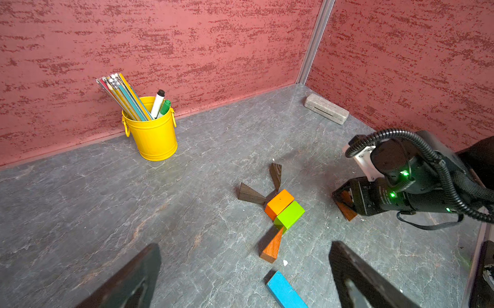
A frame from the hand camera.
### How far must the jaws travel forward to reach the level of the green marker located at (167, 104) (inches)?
12.8

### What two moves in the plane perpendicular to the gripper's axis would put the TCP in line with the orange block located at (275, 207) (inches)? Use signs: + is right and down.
2.5, 6.7

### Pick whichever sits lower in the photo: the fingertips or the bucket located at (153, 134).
the fingertips

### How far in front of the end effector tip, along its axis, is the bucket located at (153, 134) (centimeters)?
29.5

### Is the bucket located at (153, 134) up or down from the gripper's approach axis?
down

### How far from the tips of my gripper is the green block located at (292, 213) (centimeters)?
28.9

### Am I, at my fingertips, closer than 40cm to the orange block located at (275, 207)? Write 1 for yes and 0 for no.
1

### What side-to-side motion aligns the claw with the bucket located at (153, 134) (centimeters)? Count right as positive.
-20.1

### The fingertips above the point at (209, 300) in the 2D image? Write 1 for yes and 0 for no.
1

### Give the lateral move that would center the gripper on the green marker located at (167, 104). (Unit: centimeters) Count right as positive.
-17.1

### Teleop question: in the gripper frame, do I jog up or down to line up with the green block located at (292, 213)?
down

